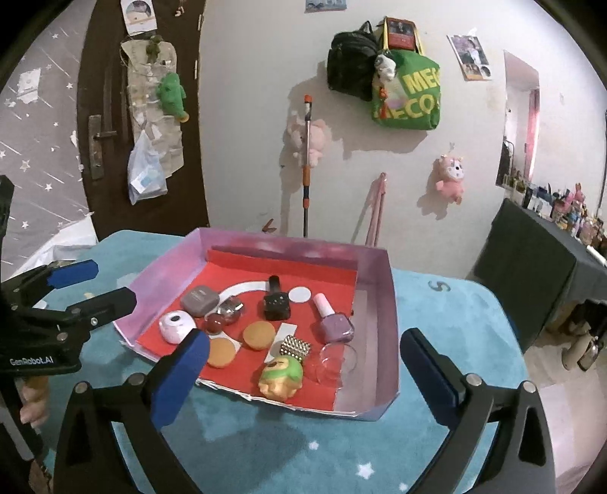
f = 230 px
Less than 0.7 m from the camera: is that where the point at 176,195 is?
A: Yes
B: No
B
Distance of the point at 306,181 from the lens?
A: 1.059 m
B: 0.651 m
A
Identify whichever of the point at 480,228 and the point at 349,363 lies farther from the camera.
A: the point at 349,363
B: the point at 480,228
B
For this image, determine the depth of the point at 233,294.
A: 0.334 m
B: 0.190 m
A
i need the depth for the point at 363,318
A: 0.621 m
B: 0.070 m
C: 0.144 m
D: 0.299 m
D
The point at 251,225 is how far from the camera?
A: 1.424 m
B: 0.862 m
A
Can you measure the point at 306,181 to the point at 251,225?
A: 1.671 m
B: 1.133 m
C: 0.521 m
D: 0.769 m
C
